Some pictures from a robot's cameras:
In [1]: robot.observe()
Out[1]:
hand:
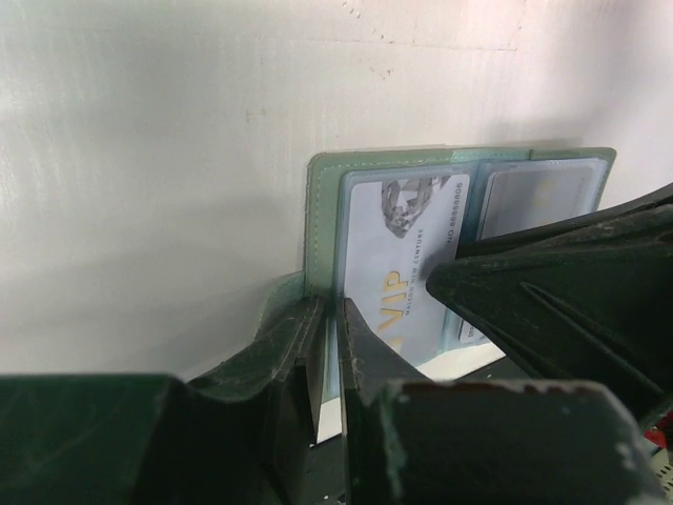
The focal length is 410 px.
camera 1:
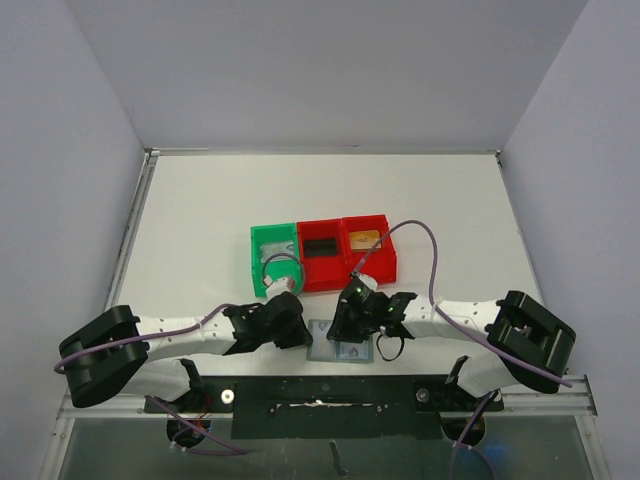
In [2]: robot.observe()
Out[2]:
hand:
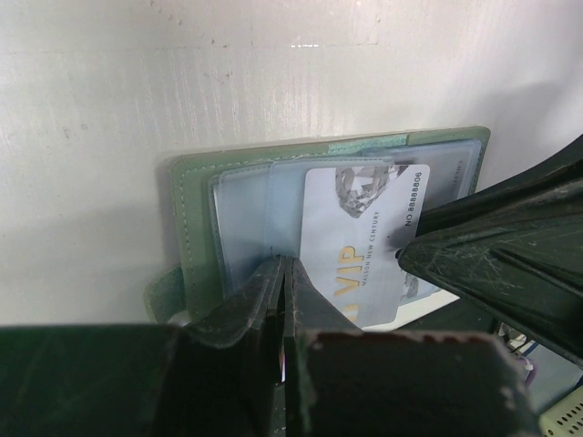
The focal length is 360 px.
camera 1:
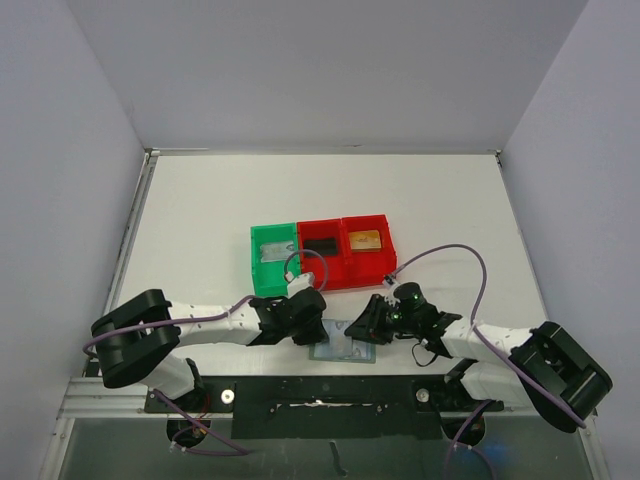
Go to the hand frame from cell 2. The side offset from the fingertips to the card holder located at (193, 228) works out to three centimetres to the left.
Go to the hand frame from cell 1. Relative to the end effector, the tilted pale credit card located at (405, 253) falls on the right.
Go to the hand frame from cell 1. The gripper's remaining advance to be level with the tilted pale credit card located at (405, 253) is two centimetres.
